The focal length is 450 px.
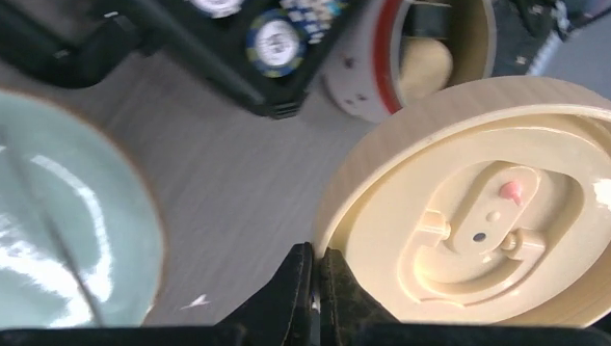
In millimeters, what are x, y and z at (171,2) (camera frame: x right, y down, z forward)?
(-68, -86, 236)

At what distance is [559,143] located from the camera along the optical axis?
0.126m

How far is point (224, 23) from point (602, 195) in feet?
0.665

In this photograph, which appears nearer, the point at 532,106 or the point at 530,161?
the point at 532,106

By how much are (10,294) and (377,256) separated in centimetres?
22.9

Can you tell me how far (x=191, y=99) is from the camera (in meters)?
0.305

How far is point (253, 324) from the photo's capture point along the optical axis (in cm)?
8.1

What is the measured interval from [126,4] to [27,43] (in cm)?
5.2

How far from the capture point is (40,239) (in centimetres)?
26.0

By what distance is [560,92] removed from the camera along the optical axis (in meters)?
0.113

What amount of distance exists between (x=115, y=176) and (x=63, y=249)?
0.177ft

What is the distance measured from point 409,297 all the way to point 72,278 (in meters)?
0.214

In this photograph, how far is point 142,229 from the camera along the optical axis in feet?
0.927

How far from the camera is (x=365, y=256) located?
0.468ft

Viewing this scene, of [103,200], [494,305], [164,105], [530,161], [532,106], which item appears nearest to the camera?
[532,106]

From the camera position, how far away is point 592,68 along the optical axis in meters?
0.619

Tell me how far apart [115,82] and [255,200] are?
0.129m

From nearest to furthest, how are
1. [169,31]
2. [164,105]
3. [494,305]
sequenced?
[494,305]
[169,31]
[164,105]

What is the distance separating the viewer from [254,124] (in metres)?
0.337

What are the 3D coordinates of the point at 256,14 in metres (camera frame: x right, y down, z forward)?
(-0.028, -0.091, 0.265)

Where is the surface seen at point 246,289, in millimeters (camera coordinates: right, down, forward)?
(-48, 95, 364)

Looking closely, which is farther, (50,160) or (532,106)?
(50,160)
